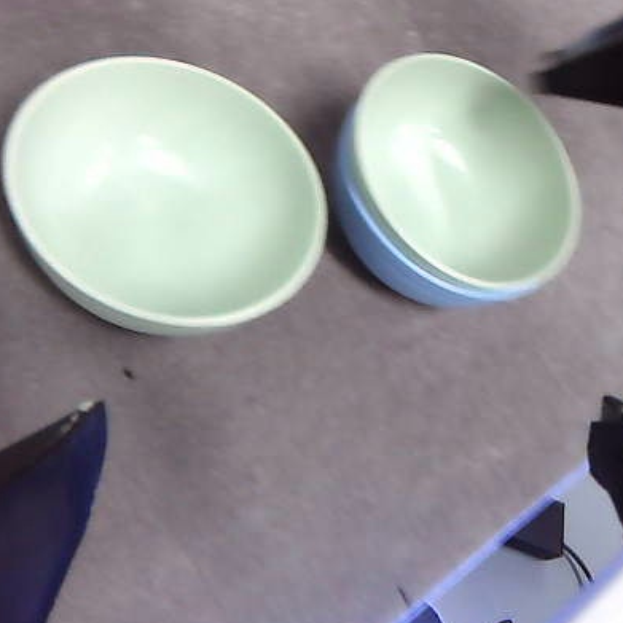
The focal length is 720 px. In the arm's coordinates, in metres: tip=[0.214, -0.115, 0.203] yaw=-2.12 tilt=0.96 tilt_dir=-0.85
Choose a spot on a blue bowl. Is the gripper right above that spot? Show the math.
Blue bowl: at (375, 246)
Spot straight below the gripper: (158, 585)
Error right in the image ≈ 0.085 m
Error up in the image ≈ 0.164 m
Image right, in the arm's axes = (cos(yaw), sin(yaw)) = (cos(-2.12), sin(-2.12)) = (-0.522, -0.853)
Image up, in the arm's axes = (-sin(yaw), cos(yaw)) = (0.853, -0.522)
Move = error right · image right + error up · image up = 0.085 · (-0.522, -0.853) + 0.164 · (0.853, -0.522) = (0.096, -0.158) m
Target = tip + move = (0.214, -0.115) + (0.096, -0.158) = (0.310, -0.273) m
Length of the move = √(0.096² + (-0.158)²) = 0.185 m
Lined up (within 0.02 m)? 0.185 ≥ 0.02, so no
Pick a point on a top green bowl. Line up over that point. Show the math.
Top green bowl: at (462, 166)
Spot straight below the gripper: (158, 585)
Error right in the image ≈ 0.155 m
Error up in the image ≈ 0.253 m
Image right, in the arm's axes = (cos(yaw), sin(yaw)) = (cos(-2.12), sin(-2.12)) = (-0.522, -0.853)
Image up, in the arm's axes = (-sin(yaw), cos(yaw)) = (0.853, -0.522)
Move = error right · image right + error up · image up = 0.155 · (-0.522, -0.853) + 0.253 · (0.853, -0.522) = (0.135, -0.264) m
Target = tip + move = (0.214, -0.115) + (0.135, -0.264) = (0.349, -0.379) m
Length of the move = √(0.135² + (-0.264)²) = 0.297 m
Lined up before the move (within 0.02 m)? 0.297 ≥ 0.02, so no
